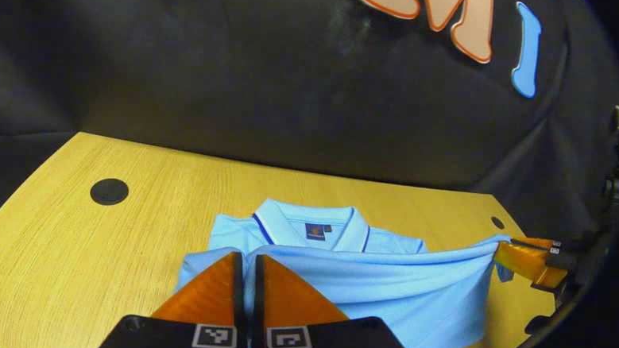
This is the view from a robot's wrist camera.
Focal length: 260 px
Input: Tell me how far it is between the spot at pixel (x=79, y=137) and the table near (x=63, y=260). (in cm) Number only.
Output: 26.5
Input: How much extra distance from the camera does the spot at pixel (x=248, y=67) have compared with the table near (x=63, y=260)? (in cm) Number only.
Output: 13.2
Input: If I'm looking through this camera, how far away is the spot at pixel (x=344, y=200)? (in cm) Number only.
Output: 40.5
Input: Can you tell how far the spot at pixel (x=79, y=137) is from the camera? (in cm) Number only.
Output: 29.5
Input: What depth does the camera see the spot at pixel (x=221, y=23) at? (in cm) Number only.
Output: 23.8
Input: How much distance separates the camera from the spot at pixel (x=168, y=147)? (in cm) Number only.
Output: 34.5
